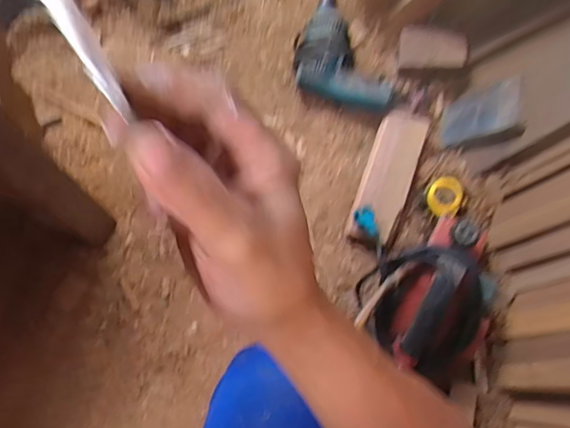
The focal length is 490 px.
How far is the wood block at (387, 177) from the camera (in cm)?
79.6
